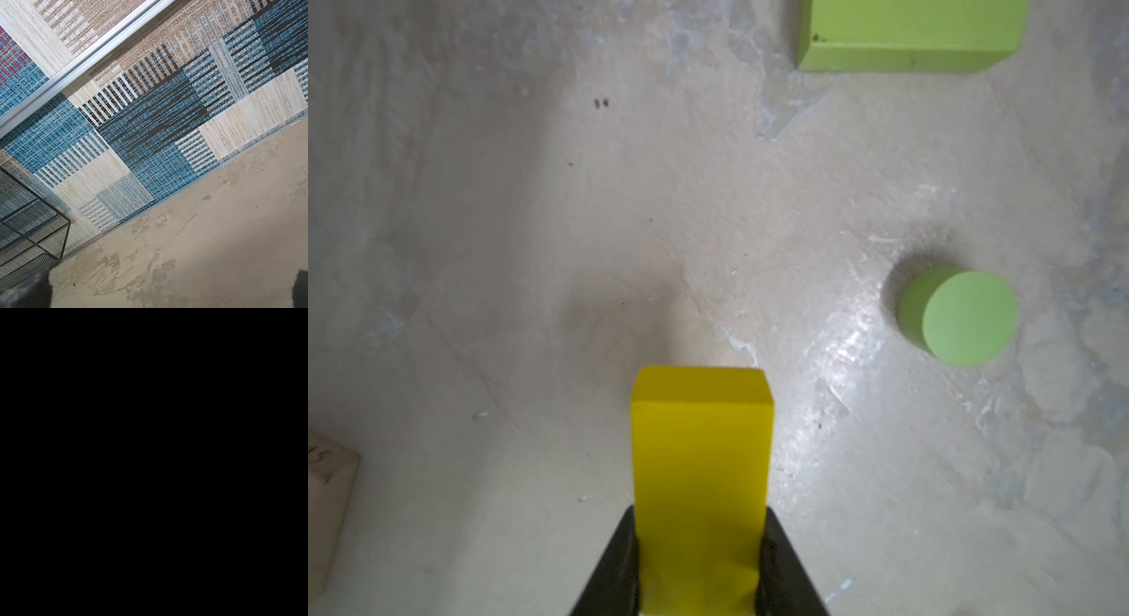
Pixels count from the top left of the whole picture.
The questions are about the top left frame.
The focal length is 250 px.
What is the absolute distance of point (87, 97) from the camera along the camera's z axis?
58.4cm

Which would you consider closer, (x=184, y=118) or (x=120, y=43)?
(x=120, y=43)

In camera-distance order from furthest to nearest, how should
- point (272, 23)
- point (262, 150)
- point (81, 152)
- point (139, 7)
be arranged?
point (81, 152) > point (262, 150) > point (272, 23) > point (139, 7)

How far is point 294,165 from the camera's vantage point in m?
0.489

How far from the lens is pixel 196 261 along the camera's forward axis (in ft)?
1.579

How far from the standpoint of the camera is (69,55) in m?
0.533

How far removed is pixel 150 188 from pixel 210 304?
13.69 inches

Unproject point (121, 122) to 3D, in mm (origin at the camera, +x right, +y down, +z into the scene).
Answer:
(-76, -71, 617)

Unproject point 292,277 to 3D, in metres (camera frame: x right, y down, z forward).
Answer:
(0.206, 0.172, 0.357)

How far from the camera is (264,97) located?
1.900 ft

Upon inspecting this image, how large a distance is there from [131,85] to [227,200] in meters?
0.325

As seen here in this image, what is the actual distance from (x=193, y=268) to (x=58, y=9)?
53.5cm

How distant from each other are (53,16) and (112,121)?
23.3 cm

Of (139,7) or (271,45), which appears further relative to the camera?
(271,45)

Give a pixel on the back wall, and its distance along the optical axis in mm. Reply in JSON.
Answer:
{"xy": [167, 102], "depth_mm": 591}

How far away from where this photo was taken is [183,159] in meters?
0.664

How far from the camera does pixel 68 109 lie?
1.965ft

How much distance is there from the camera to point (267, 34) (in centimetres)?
51.2
